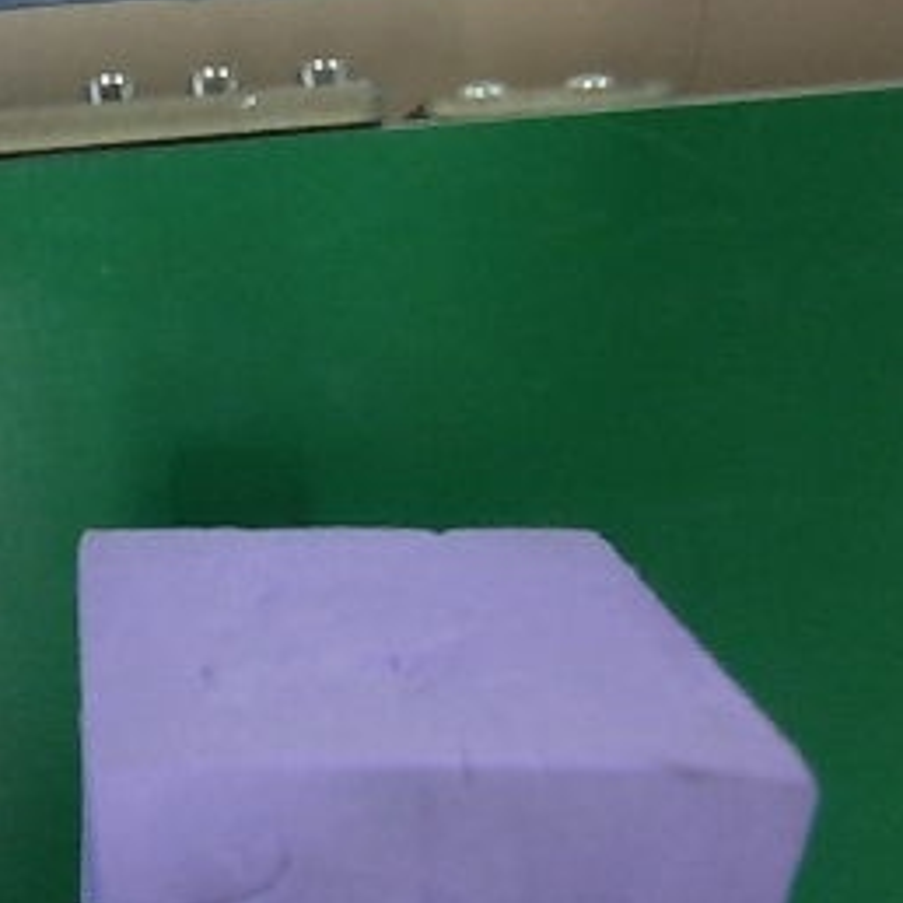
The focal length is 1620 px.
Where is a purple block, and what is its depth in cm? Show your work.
Position in the image: (446, 841)
Endpoints: (92, 892), (785, 892)
Apparent size = 785 − 92 = 693 px
True size ≈ 5.6 cm
Depth = focal length × true size / apparent size = 1620 × 5.6 / 693 = 13.1 cm
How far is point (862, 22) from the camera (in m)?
0.283
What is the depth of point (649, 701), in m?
0.139
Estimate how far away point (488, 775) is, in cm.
12.7
